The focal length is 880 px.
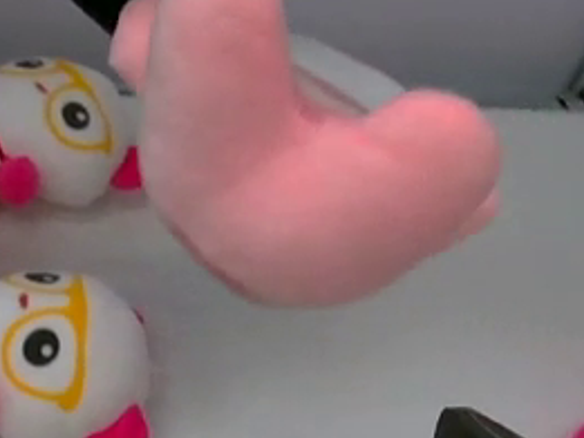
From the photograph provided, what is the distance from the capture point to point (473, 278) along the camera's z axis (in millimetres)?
688

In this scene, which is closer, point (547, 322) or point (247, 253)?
point (247, 253)

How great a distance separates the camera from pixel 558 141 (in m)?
0.847

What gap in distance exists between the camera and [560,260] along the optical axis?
0.729m

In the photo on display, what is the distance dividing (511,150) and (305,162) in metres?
0.624

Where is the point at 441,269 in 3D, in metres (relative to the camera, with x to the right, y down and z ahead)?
(0.114, 0.040, 0.687)

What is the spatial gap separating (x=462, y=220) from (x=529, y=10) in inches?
28.01

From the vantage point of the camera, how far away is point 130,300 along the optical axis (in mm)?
590

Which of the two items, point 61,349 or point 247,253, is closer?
point 247,253

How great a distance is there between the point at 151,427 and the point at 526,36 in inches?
23.22

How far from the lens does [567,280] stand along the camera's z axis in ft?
2.341

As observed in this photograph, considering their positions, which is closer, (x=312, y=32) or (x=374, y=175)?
(x=374, y=175)

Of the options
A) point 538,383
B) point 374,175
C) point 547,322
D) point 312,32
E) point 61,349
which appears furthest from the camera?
point 312,32

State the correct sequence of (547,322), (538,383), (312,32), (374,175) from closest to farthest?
(374,175) < (538,383) < (547,322) < (312,32)

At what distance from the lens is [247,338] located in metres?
0.592

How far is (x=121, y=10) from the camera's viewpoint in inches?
12.98

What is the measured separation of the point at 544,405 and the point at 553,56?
45.0 cm

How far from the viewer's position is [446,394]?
600 mm

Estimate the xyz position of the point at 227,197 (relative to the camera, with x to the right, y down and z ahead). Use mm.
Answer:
(-17, -5, 230)

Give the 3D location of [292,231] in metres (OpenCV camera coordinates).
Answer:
(0.000, 0.004, 0.228)

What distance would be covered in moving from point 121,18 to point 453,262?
17.47 inches

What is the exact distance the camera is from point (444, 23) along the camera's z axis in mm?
878

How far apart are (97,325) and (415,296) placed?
10.70 inches
